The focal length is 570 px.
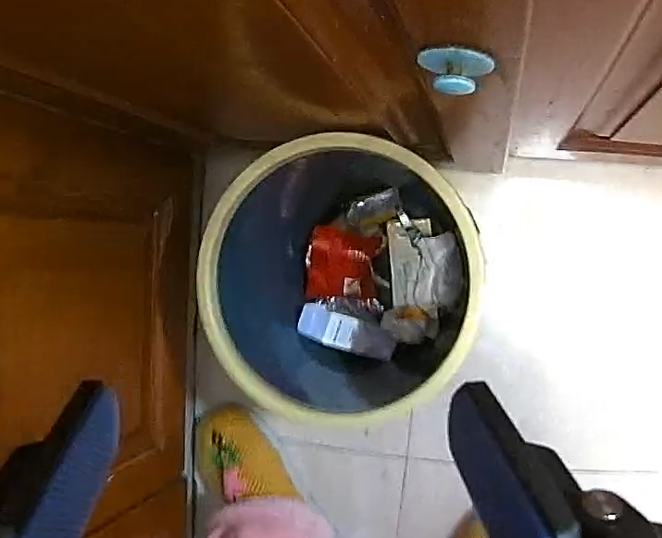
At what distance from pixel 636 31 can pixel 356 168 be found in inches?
12.62

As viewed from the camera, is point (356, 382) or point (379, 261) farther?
point (379, 261)

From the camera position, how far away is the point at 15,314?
404 mm

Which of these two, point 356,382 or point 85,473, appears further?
point 356,382

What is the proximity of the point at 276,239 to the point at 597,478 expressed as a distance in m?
0.49

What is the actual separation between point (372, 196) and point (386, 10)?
419mm

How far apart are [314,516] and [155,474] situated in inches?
7.68

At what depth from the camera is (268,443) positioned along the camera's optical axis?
70.3cm

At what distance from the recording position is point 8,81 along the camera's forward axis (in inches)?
13.37

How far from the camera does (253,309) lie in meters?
0.55

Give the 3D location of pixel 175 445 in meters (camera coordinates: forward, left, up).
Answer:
(0.673, 0.192, -0.225)

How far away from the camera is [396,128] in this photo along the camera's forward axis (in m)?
0.44

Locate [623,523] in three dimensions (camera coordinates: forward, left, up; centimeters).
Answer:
(7.4, -4.6, -4.0)

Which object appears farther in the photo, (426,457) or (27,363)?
(426,457)

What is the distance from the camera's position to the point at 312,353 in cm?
60.1

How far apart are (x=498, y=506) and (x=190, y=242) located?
631 mm

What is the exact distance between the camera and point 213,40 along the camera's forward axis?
0.26 m

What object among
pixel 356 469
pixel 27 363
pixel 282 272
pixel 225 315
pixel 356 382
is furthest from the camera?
pixel 356 469

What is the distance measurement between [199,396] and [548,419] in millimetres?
446

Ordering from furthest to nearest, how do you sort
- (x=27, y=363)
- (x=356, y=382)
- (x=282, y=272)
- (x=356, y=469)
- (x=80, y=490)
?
(x=356, y=469) > (x=282, y=272) > (x=356, y=382) > (x=27, y=363) > (x=80, y=490)

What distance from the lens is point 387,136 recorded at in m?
0.47

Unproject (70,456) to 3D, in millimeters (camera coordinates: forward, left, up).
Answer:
(90, 45, -34)

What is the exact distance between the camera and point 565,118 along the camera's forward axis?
389 millimetres
